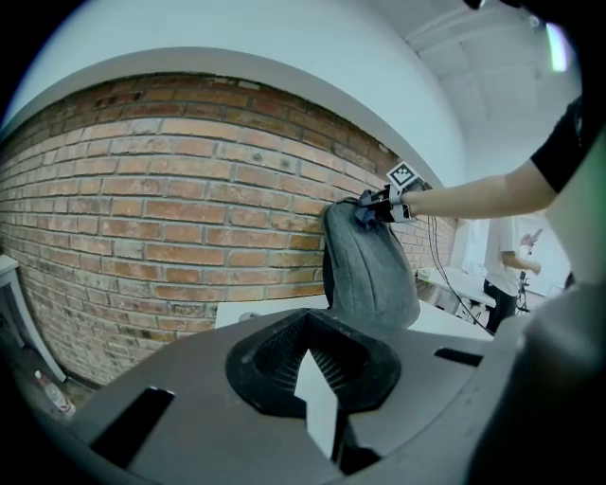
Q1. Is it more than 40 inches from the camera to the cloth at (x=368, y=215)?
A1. No

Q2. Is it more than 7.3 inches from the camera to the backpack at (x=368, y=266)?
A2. Yes

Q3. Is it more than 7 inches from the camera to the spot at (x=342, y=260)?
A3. Yes

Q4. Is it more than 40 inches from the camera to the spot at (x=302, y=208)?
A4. No

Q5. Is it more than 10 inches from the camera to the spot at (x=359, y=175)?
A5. Yes

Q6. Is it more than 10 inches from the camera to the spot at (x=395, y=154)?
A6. Yes

